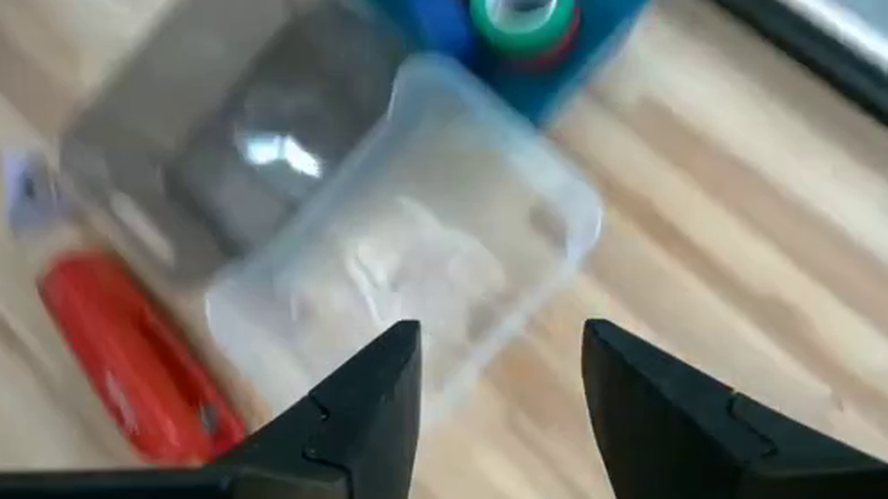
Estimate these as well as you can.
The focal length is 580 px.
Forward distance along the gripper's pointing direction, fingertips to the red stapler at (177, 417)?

19.3 cm

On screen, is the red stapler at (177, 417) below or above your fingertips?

below

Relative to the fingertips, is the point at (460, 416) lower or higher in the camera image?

lower

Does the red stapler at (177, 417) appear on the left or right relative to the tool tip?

left

